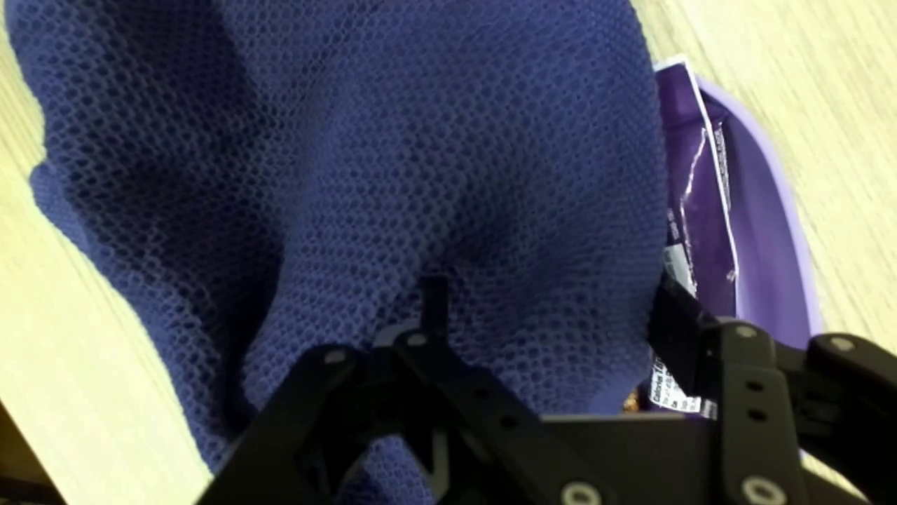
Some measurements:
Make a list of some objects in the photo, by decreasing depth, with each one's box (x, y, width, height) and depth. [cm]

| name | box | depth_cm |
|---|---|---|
| purple bowl | [697, 78, 126, 271] | 18.7 |
| purple snack wrapper | [639, 60, 98, 357] | 17.1 |

